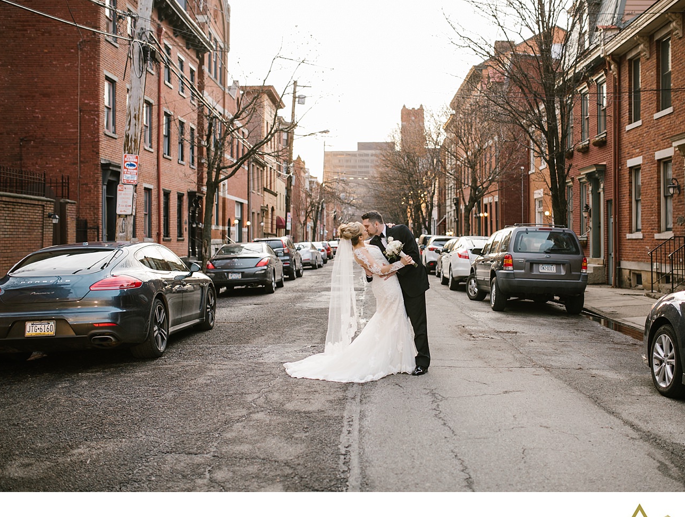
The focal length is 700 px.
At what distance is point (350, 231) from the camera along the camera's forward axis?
25.4 feet

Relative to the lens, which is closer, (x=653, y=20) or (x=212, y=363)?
(x=212, y=363)

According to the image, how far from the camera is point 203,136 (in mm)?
33492

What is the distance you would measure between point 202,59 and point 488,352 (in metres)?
29.1

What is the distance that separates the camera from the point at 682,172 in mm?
17111

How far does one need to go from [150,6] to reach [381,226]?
10523mm

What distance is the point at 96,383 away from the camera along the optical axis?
7.20 metres

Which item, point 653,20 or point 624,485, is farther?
point 653,20

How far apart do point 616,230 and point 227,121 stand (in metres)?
13.6

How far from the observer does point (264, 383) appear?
709cm

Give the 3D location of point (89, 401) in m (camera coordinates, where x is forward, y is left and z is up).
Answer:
(6.36, 2.28, -1.29)

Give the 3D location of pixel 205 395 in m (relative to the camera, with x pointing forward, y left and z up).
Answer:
(6.57, 1.27, -1.28)

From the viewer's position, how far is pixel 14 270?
26.7ft

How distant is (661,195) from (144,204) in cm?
1860

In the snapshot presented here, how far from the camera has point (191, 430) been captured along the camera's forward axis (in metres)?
5.34

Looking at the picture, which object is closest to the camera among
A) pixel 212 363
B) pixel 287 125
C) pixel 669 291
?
pixel 212 363

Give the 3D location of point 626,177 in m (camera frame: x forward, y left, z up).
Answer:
(20.71, -8.62, 2.46)

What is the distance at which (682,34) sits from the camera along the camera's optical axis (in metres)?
16.8

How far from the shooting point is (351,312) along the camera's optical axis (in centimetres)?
822

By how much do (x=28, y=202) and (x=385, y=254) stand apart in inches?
511

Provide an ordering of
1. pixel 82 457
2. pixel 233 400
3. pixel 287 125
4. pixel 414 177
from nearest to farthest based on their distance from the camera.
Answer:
pixel 82 457 < pixel 233 400 < pixel 287 125 < pixel 414 177

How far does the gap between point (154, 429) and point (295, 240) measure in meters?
67.9

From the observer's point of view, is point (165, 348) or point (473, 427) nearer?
point (473, 427)
